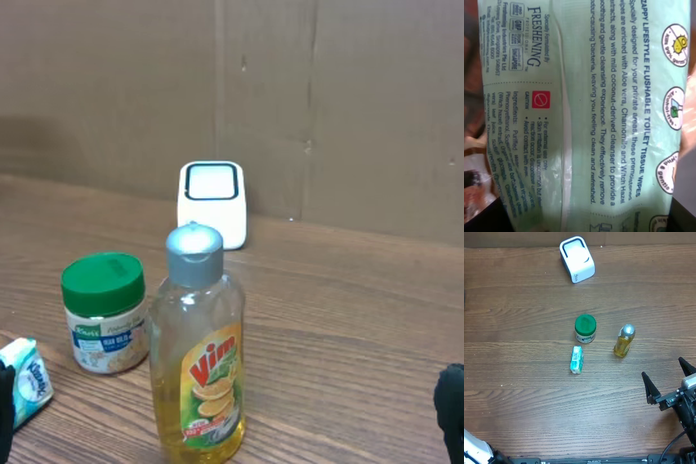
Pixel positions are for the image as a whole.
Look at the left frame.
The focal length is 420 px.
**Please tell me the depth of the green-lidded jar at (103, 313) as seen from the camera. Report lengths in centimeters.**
32.5 cm

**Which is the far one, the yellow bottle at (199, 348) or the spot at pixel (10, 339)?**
the spot at pixel (10, 339)

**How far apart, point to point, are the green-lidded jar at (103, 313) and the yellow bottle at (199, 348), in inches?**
4.9 in

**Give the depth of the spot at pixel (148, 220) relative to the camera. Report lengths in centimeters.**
65.2 cm

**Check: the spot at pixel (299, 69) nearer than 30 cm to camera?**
no

